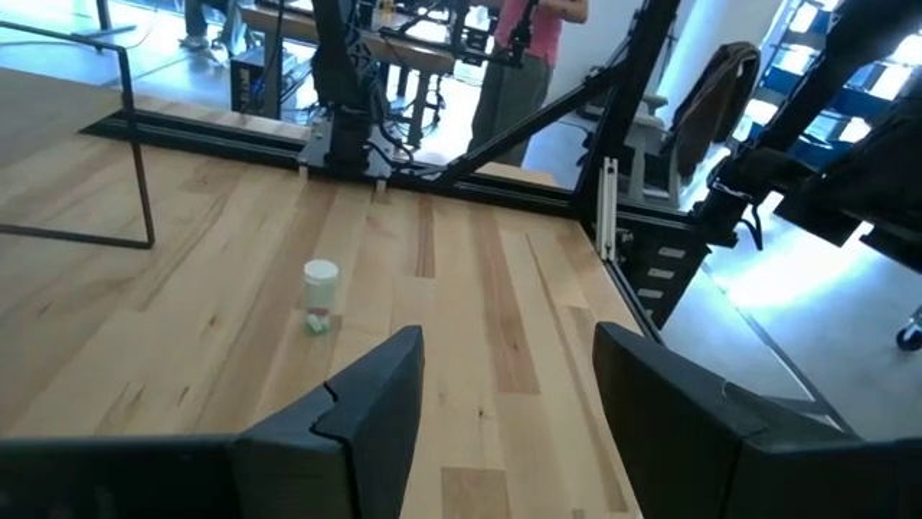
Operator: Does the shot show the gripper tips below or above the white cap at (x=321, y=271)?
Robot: below
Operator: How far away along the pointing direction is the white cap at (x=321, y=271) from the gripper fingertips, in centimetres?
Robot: about 25.3 cm
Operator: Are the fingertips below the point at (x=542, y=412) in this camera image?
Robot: no
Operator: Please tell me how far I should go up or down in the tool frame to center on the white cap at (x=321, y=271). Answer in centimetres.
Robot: 7.8 cm down
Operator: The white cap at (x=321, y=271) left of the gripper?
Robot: yes
